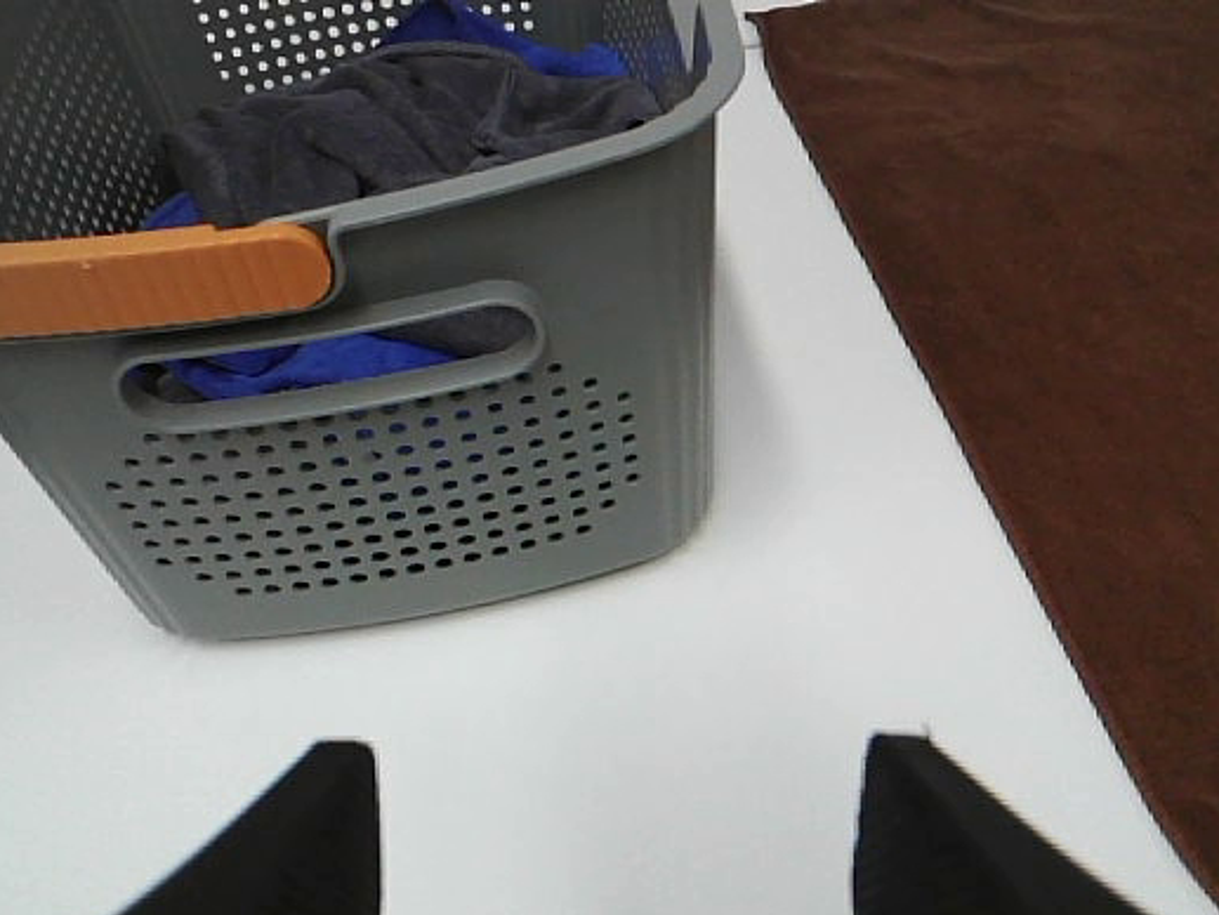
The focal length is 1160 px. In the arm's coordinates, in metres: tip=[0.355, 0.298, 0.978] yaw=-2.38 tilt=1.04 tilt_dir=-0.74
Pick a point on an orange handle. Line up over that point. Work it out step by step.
Orange handle: at (133, 281)
Where the gripper would land: below the picture
Gap right in the picture ≈ -0.125 m
Gap up in the picture ≈ 0.176 m
Picture right, in the arm's axes = (cos(yaw), sin(yaw)) = (cos(-2.38), sin(-2.38)) = (-0.724, -0.690)
Picture up, in the arm's axes = (-sin(yaw), cos(yaw)) = (0.690, -0.724)
Move = gap right * picture right + gap up * picture up = -0.125 * (-0.724, -0.690) + 0.176 * (0.690, -0.724) = (0.212, -0.041) m
Goal = tip + move = (0.355, 0.298) + (0.212, -0.041) = (0.567, 0.257) m
Length of the move = sqrt(0.212^2 + (-0.041)^2) = 0.216 m
Lined up already (within 0.02 m)? 0.216 >= 0.02, so no
